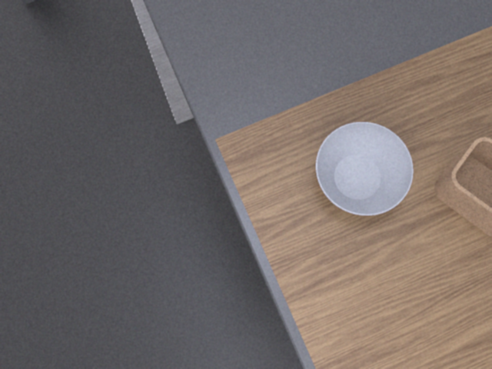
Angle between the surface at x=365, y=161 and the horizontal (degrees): 1°
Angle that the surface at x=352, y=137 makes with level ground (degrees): 56°
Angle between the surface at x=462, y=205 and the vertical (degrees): 0°
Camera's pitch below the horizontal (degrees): 76°
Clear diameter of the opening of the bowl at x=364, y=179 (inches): 4.2 inches
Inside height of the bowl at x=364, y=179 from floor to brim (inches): 1.6 inches
